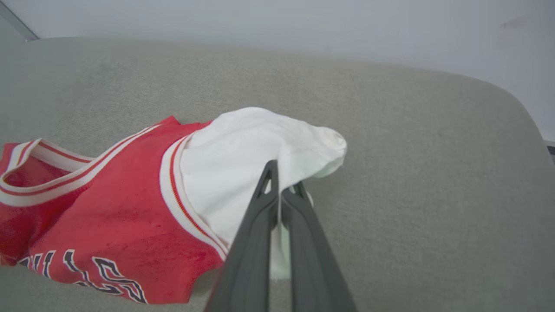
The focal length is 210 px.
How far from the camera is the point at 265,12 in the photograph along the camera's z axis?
477mm

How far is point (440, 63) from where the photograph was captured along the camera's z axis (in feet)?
1.560

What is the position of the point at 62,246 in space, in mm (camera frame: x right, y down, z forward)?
(-173, 76, 161)

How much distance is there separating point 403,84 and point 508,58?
1.102 ft

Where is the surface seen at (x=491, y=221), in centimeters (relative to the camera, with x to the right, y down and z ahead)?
(23.1, 7.3, 21.4)

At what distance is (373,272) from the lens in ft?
0.633

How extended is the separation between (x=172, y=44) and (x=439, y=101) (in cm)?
47.5

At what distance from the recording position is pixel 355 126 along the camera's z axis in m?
0.275

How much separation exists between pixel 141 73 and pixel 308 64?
282 mm

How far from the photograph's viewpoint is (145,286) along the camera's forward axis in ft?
0.537

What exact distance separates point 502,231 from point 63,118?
1.924ft

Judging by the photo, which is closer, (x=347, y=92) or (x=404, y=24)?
(x=347, y=92)

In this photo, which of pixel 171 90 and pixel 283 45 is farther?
pixel 283 45

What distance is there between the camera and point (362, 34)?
0.468 m

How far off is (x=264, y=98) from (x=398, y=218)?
22.5 cm

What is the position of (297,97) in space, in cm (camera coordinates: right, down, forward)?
(3.1, -8.0, 30.4)

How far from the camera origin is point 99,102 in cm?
31.8

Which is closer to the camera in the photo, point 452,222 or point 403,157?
point 452,222

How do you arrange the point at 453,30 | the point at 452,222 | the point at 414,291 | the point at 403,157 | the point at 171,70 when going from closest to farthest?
the point at 414,291 < the point at 452,222 < the point at 403,157 < the point at 171,70 < the point at 453,30

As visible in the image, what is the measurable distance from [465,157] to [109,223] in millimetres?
375

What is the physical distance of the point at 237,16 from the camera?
500 mm

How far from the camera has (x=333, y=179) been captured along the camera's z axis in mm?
237

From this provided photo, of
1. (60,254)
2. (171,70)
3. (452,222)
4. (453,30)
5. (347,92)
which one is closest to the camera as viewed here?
(60,254)
